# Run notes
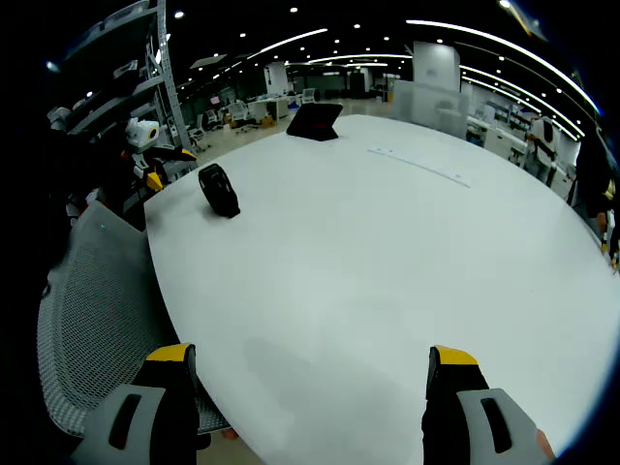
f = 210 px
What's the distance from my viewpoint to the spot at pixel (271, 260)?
10.3 inches.
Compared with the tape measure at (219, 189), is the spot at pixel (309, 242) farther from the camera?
No.
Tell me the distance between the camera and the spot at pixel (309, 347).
7.1 inches.
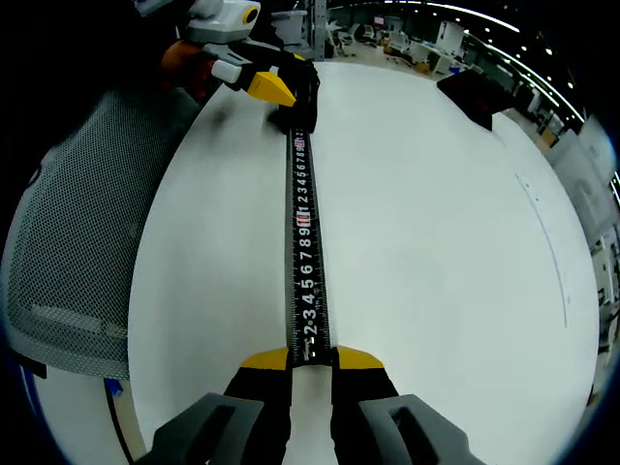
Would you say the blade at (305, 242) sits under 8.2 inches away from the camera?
Yes.
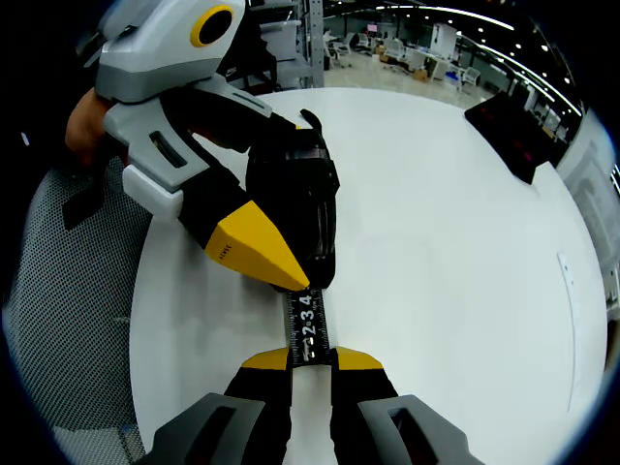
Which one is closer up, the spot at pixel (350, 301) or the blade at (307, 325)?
The blade at (307, 325).
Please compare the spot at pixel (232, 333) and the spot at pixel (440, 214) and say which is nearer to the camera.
The spot at pixel (232, 333).
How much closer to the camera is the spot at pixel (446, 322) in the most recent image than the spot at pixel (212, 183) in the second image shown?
2.3 inches.
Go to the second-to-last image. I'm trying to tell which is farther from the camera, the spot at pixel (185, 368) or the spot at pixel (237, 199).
The spot at pixel (237, 199).
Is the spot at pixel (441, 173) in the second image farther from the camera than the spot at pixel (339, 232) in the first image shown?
No.
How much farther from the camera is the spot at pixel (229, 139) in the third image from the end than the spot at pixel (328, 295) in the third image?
120.9 inches.
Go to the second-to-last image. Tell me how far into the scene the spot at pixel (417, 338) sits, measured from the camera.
5.1 inches.
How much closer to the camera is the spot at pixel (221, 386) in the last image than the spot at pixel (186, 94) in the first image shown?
141.2 inches.
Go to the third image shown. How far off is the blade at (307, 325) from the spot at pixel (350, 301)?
1.7 inches.
